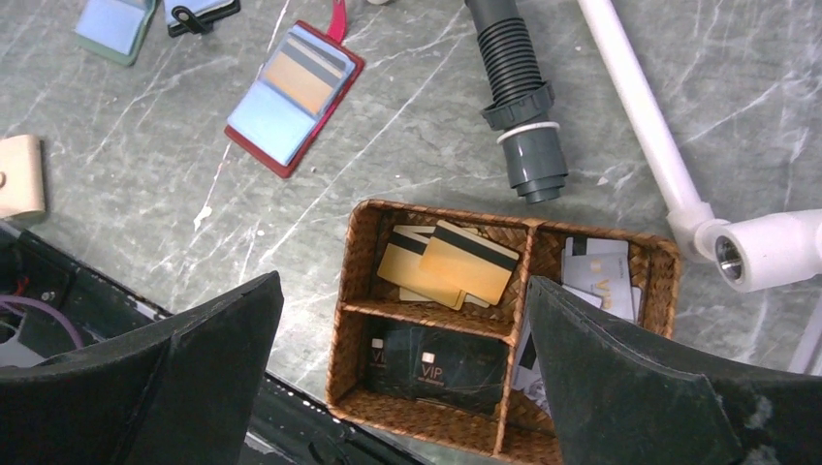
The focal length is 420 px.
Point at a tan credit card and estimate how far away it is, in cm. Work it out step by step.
Location: (472, 262)
Edges: (429, 243), (508, 280)
Size in pixels = √((508 − 429)² + (280 − 243)²) = 87 px
True size ≈ 8.5 cm
Depth = focal length × true size / size in pixels = 420 × 8.5 / 87 = 41.0 cm
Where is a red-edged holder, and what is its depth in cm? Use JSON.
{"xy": [332, 38], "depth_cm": 47.4}
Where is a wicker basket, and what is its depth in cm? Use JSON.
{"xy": [466, 433], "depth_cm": 36.2}
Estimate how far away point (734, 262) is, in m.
0.235
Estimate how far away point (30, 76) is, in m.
0.586
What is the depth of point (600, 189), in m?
0.397
